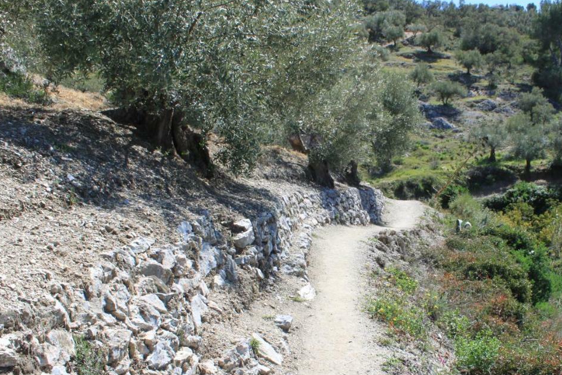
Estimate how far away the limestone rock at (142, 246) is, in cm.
695.7
